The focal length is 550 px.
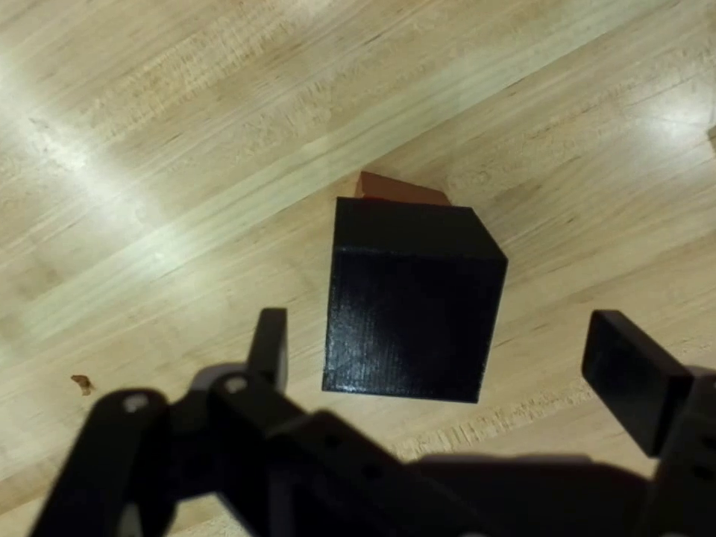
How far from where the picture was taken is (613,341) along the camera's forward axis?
147 millimetres

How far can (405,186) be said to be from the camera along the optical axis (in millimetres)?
310

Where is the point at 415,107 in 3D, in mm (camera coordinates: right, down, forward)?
(32, -88, 301)

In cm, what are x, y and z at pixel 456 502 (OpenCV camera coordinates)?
(1.3, 3.2, 7.5)

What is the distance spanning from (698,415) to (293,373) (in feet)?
0.951

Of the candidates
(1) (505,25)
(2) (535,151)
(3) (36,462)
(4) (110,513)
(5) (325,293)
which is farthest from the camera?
(3) (36,462)

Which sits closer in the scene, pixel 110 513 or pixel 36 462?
pixel 110 513

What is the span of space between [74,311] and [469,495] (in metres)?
0.335

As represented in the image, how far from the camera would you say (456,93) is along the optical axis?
0.298 meters

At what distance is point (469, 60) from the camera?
29.2 centimetres

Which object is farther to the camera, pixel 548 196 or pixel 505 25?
pixel 548 196

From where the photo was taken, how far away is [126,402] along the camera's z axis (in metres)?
0.102

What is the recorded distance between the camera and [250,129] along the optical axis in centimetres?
30.7

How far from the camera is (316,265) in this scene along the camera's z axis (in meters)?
0.337

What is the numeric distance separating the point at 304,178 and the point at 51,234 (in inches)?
6.38

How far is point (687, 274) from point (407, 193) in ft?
0.589

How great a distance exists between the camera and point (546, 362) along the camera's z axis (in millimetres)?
360

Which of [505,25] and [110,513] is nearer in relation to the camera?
[110,513]

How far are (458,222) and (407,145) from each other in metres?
0.083

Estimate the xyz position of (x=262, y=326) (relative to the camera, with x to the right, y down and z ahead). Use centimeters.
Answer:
(-2.4, 1.5, 13.7)

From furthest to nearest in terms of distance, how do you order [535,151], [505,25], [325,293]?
[325,293], [535,151], [505,25]

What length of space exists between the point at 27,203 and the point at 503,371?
0.317m

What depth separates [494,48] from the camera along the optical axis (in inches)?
11.41
